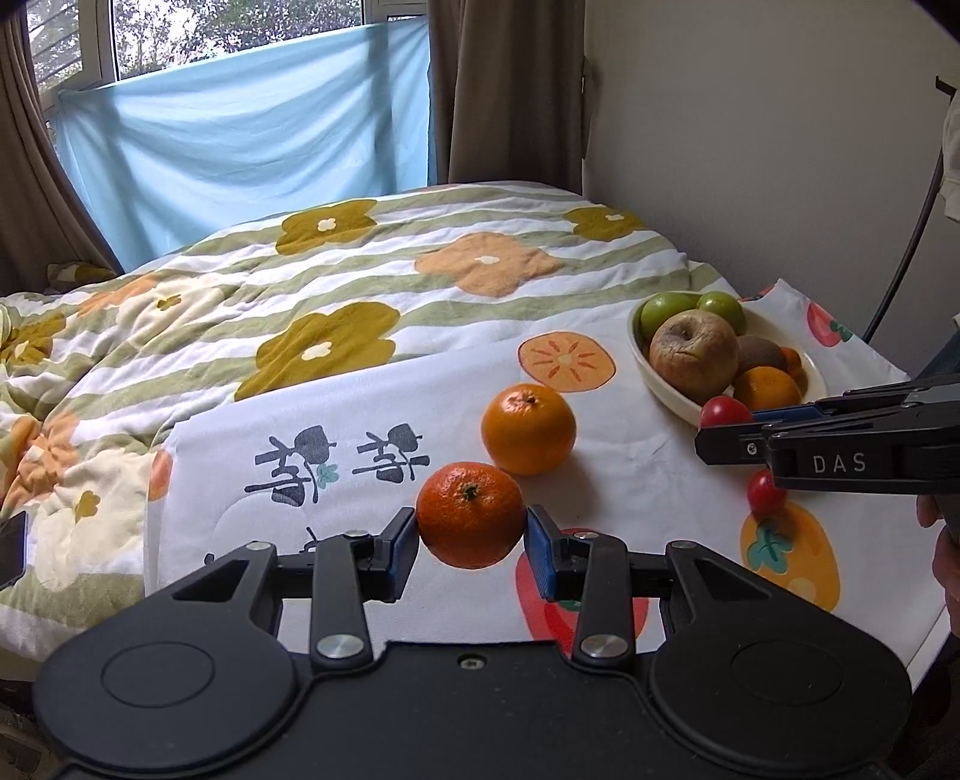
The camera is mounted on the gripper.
Question: To narrow the gap between the red cherry tomato at (765, 499) and the small orange at (528, 426) by nudging only the small orange at (528, 426), which side of the small orange at (528, 426) do you touch, right or left, in the camera's view?
Answer: Left.

Question: Ignoring the half of the frame that the red cherry tomato at (765, 499) is in, which half remains to look at, left or right?
Answer: Left.

Question: If a crop mistakenly cut the part of the bowl at (758, 326) out of the photo, which half was removed, right or left?
Answer: Right.

